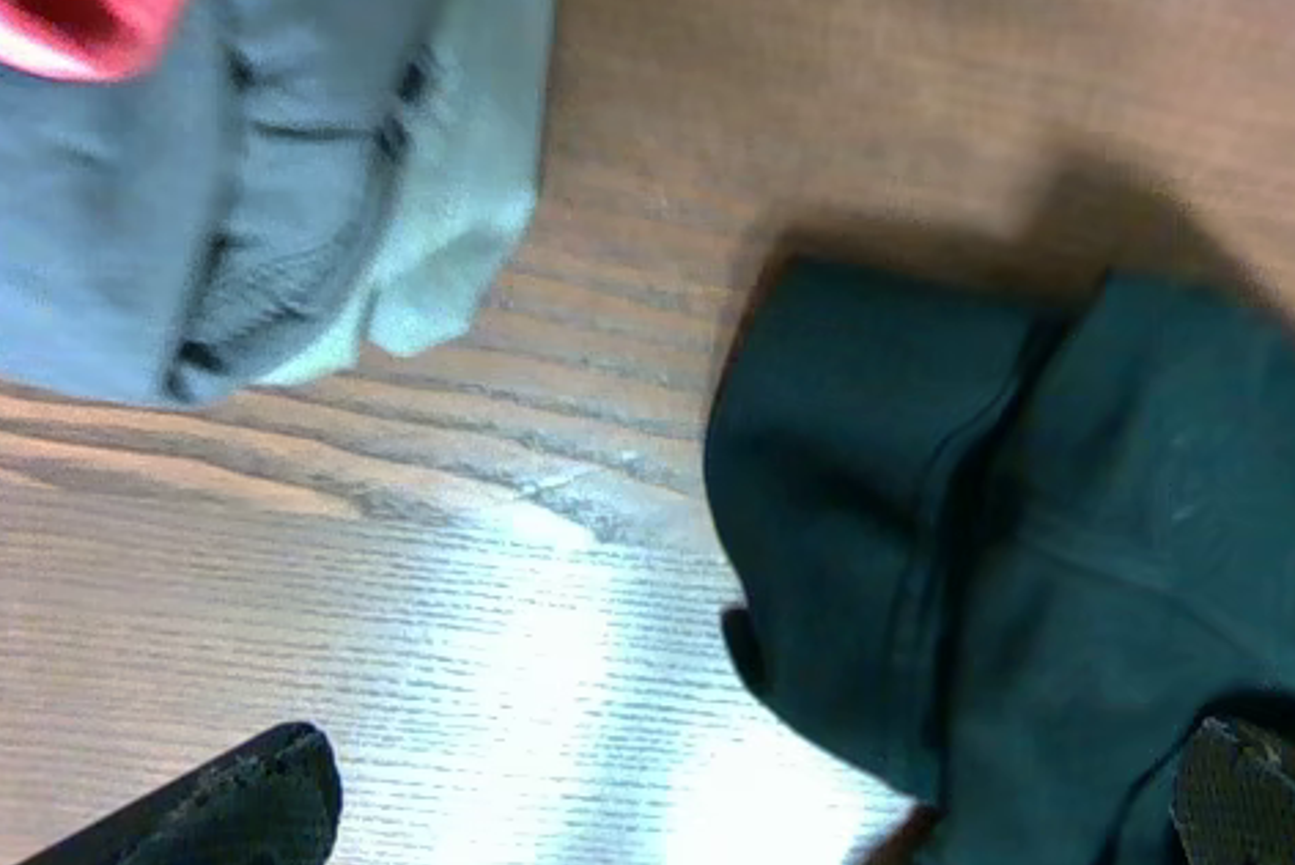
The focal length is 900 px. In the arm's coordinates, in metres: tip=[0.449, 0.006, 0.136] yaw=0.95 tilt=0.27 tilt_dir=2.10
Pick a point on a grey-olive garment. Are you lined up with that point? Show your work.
Grey-olive garment: at (130, 226)
Spot straight below the gripper: (698, 462)
Gap right in the image ≈ -0.104 m
Gap up in the image ≈ 0.057 m
Image right, in the arm's axes = (cos(yaw), sin(yaw)) = (cos(0.95), sin(0.95)) = (0.582, 0.813)
Image up, in the arm's axes = (-sin(yaw), cos(yaw)) = (-0.813, 0.582)
Move = gap right × image right + gap up × image up = -0.104 × (0.582, 0.813) + 0.057 × (-0.813, 0.582) = (-0.107, -0.051) m
Target = tip + move = (0.449, 0.006) + (-0.107, -0.051) = (0.342, -0.045) m
Distance to move = √((-0.107)² + (-0.051)²) = 0.119 m
Lined up (within 0.02 m)? 0.119 ≥ 0.02, so no
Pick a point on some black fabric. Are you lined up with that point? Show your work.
Black fabric: at (1104, 534)
Spot straight below the gripper: (698, 462)
Gap right in the image ≈ 0.094 m
Gap up in the image ≈ -0.010 m
Image right, in the arm's axes = (cos(yaw), sin(yaw)) = (cos(0.95), sin(0.95)) = (0.582, 0.813)
Image up, in the arm's axes = (-sin(yaw), cos(yaw)) = (-0.813, 0.582)
Move = gap right × image right + gap up × image up = 0.094 × (0.582, 0.813) + (-0.010) × (-0.813, 0.582) = (0.063, 0.071) m
Target = tip + move = (0.449, 0.006) + (0.063, 0.071) = (0.512, 0.077) m
Distance to move = √(0.063² + 0.071²) = 0.095 m
Lined up (within 0.02 m)? 0.095 ≥ 0.02, so no
